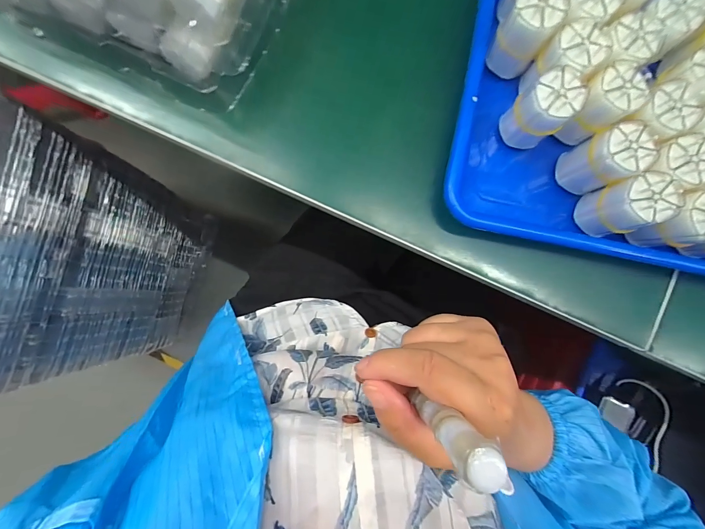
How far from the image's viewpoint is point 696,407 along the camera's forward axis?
18.17 inches

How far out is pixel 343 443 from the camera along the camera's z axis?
19.2 cm

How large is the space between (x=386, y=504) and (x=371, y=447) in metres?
0.03

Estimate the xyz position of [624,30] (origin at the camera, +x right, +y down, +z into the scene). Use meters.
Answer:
(0.200, -0.172, 0.224)

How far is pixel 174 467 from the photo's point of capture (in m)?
0.18

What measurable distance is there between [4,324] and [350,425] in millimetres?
528

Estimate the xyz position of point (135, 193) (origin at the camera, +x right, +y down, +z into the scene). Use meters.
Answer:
(-0.441, -0.145, 0.619)

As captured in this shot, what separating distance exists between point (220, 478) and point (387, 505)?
0.321ft

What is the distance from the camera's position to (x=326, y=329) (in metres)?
0.34

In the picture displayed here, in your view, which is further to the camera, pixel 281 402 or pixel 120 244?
pixel 120 244

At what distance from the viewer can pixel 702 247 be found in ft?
0.80

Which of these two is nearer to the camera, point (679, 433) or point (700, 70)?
point (700, 70)

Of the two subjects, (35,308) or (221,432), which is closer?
(221,432)

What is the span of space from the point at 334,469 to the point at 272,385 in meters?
0.10

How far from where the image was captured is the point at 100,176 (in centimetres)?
52.8

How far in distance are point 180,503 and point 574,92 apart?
1.174ft

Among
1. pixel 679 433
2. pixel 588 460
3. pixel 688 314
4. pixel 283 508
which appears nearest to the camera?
pixel 283 508

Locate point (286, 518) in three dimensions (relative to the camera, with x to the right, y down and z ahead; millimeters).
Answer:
(-37, 141, 169)

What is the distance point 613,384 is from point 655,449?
11.3 cm

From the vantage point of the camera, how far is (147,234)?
0.67m

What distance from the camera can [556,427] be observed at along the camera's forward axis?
231 millimetres

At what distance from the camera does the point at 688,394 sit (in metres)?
0.46

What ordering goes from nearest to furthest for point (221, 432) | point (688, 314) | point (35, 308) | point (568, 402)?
point (221, 432) → point (568, 402) → point (688, 314) → point (35, 308)
